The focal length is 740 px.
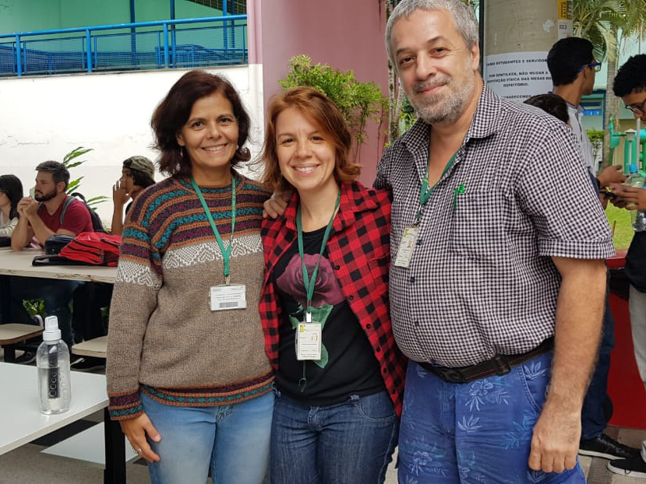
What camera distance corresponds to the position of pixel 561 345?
1.60 meters

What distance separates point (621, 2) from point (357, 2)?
11.1 metres

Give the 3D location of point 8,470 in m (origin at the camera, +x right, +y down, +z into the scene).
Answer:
(-1.62, 1.17, 3.80)

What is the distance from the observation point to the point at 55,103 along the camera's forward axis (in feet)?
47.4

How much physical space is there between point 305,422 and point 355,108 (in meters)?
12.1

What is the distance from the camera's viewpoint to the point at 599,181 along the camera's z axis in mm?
3220

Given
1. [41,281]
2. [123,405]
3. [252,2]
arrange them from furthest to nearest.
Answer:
[252,2], [41,281], [123,405]

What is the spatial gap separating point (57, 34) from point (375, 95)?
259 inches

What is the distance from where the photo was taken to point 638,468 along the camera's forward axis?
3487mm

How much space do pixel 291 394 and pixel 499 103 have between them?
929 millimetres

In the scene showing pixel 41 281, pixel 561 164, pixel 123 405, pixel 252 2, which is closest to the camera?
pixel 561 164

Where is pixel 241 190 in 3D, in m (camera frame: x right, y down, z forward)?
(-0.23, -0.15, 2.12)

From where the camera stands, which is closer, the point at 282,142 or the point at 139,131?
the point at 282,142

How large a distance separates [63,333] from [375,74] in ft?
44.8

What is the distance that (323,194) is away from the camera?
2006 millimetres

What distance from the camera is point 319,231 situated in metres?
1.99

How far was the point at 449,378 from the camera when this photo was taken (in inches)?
67.4

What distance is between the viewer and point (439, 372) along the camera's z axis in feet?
5.69

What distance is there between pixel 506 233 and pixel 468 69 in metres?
0.41

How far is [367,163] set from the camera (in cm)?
1615

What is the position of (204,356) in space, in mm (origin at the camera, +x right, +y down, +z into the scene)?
(-311, 302, 1947)

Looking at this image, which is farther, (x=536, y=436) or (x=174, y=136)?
(x=174, y=136)

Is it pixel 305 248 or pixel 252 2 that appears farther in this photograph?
pixel 252 2
